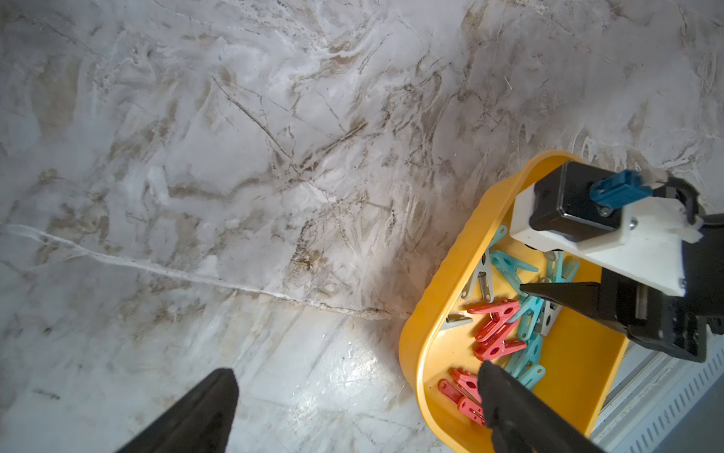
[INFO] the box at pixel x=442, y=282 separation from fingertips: 13.5 cm
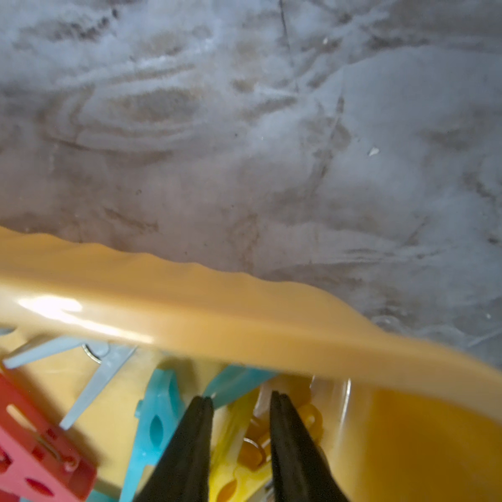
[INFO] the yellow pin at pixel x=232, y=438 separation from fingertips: 1.3 cm
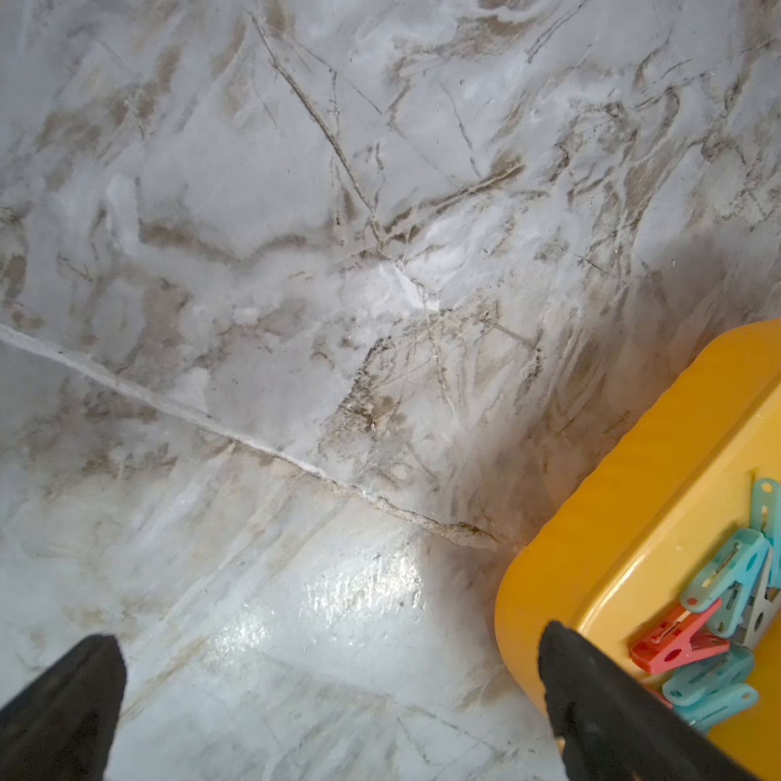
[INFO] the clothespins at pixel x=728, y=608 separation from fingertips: 27.2 cm
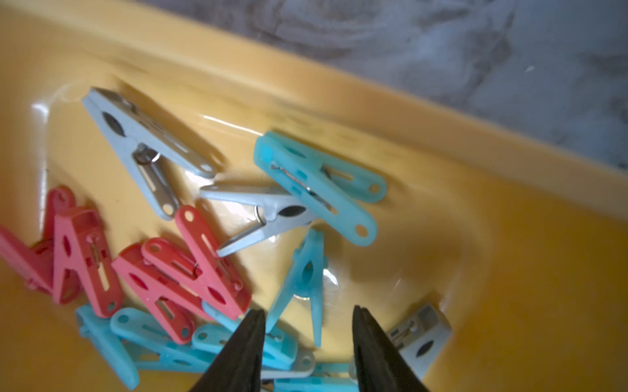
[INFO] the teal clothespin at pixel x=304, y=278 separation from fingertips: 1.7 cm
